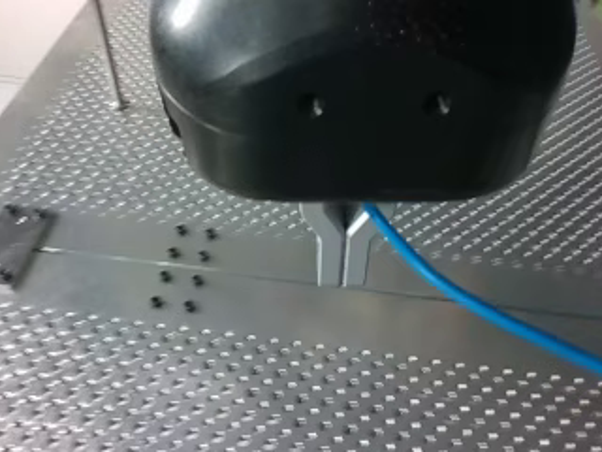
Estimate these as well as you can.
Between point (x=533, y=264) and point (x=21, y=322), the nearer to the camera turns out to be point (x=21, y=322).
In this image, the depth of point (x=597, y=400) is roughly 47.0 cm.
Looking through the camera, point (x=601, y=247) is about 59.0 cm away.
